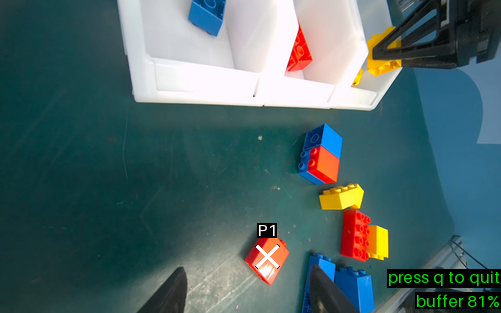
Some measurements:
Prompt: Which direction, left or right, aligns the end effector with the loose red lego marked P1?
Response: The lateral correction needed for the loose red lego marked P1 is to the right.

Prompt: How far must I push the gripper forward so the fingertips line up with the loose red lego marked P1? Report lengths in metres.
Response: The approach depth from the fingertips to the loose red lego marked P1 is about 0.061 metres.

